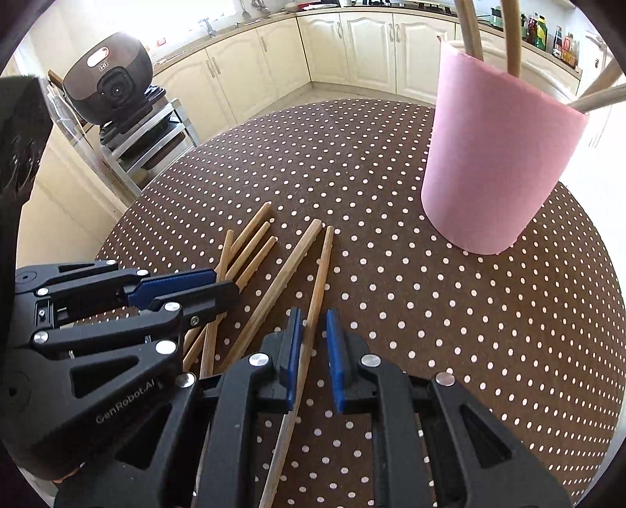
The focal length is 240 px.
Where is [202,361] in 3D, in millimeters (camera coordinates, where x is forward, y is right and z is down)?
(119, -63, 62)

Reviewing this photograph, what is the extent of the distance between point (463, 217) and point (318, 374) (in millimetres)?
115

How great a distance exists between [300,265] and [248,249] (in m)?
0.036

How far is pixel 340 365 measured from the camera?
7.0 centimetres

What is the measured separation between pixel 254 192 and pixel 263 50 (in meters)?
1.732

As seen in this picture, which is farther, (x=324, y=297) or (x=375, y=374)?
(x=324, y=297)

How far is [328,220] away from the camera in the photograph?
0.158m

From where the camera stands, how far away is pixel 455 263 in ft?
0.415

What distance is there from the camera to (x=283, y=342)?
86 mm

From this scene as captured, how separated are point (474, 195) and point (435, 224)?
3.9 cm

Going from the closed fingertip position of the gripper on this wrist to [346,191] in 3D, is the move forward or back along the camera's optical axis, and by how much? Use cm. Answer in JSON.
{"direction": "forward", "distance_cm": 3.8}

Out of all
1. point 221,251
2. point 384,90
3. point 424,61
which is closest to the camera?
point 221,251

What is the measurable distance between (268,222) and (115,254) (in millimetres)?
178

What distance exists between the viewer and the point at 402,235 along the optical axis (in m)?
0.142

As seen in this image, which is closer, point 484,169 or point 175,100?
point 484,169

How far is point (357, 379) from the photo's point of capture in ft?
0.214

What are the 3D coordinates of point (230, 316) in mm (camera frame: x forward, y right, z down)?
(136, -49, 37)

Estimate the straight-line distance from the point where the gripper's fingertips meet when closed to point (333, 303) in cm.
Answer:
1.4

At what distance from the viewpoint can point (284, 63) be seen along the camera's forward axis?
4.610ft

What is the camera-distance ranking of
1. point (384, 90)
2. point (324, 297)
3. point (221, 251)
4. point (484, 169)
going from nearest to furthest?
point (484, 169), point (324, 297), point (221, 251), point (384, 90)

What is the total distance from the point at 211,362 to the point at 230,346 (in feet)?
0.050

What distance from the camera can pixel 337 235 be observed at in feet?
0.495

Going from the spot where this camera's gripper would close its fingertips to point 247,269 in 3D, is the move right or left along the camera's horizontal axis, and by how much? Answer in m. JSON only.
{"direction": "left", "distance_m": 0.041}

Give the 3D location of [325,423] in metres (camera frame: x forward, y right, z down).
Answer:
(0.097, 0.007, 0.083)

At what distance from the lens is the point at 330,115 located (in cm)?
22.4

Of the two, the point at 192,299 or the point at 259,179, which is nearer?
the point at 192,299

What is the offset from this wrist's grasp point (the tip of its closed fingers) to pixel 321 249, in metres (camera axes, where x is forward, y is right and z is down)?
(0.019, 0.005, -0.039)
